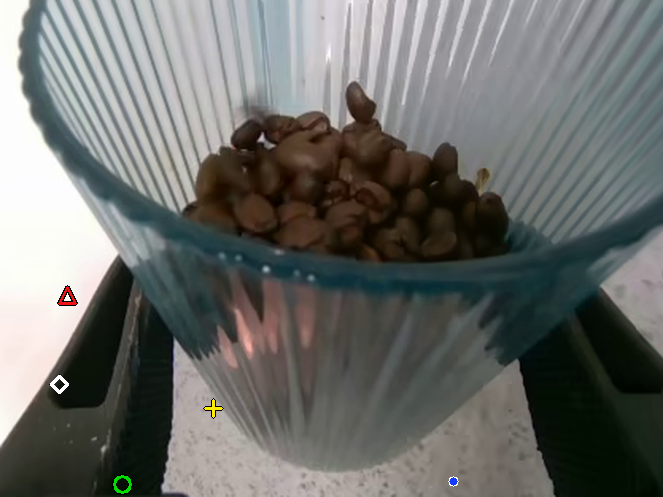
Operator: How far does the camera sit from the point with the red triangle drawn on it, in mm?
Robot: ~354 mm
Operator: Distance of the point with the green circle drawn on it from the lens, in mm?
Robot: ~68 mm
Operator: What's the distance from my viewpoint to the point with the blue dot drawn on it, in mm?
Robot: ~264 mm
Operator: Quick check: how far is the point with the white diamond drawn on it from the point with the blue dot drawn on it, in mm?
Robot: ~238 mm
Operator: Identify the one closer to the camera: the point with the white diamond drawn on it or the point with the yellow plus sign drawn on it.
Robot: the point with the white diamond drawn on it
